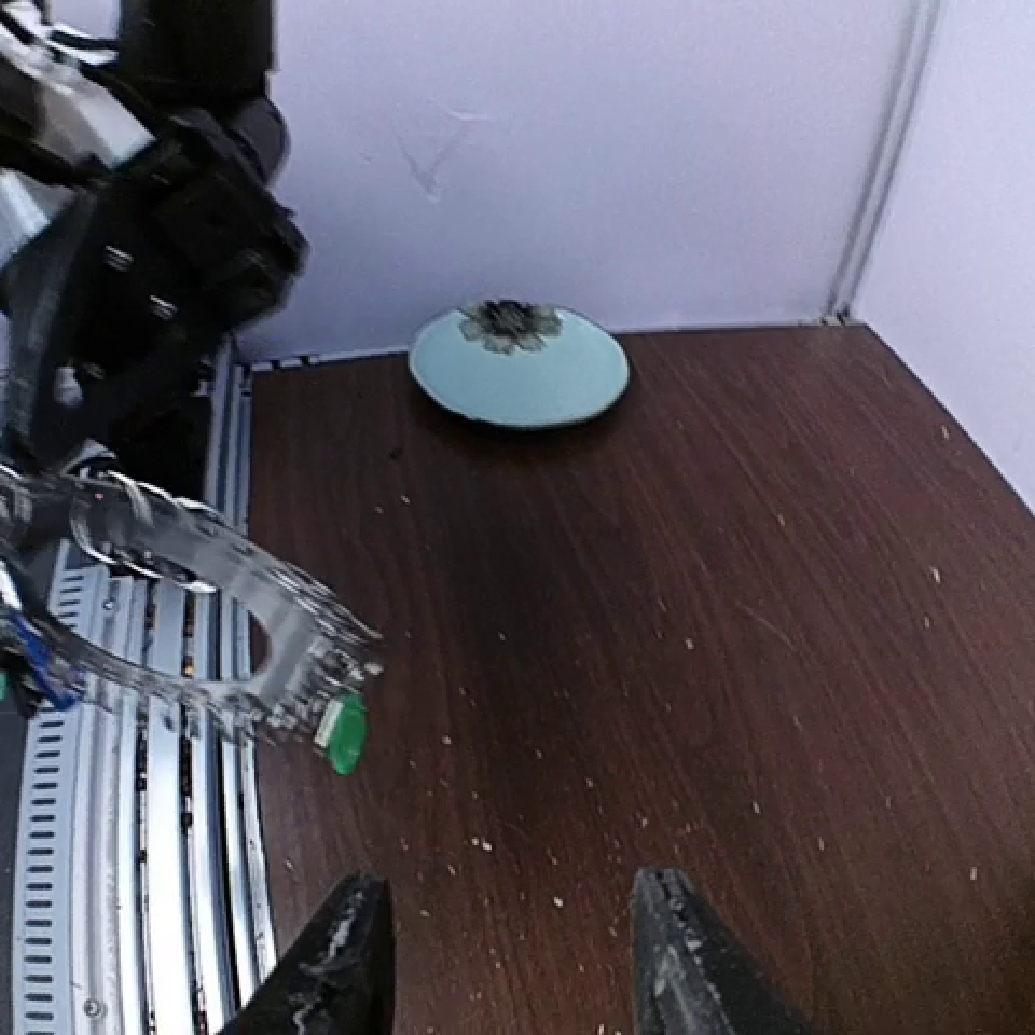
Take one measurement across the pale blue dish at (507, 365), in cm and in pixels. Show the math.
True size: about 19.7 cm
Opposite edges: (410, 365), (628, 365)
Apparent size = 628 - 410 = 218 px
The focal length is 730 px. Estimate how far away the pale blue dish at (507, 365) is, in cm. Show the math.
Depth = focal length * true size / apparent size = 730 * 19.7 / 218 = 66.0 cm
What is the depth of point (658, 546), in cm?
53.3
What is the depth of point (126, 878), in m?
0.341
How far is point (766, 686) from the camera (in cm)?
45.4
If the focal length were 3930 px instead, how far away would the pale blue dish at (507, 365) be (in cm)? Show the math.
Depth = focal length * true size / apparent size = 3930 * 19.7 / 218 = 355.1 cm
